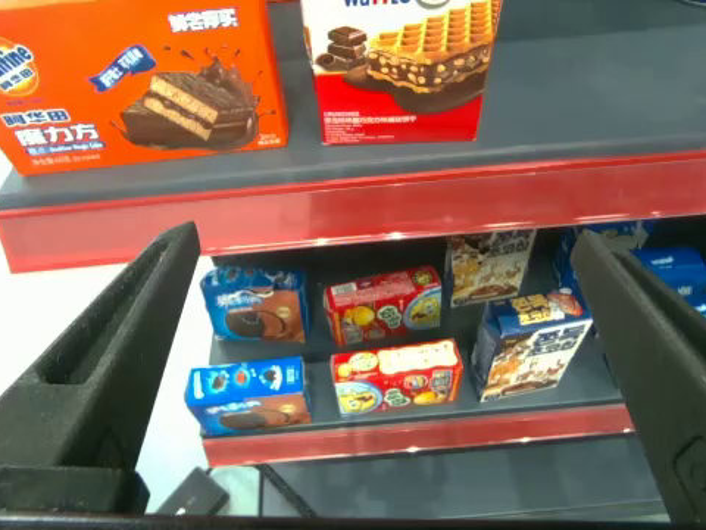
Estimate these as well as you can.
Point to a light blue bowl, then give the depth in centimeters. not in frame
how far away is the orange box near (112, 81) from the camera in this shot
In centimeters, please. Leave out the unit. 23.3
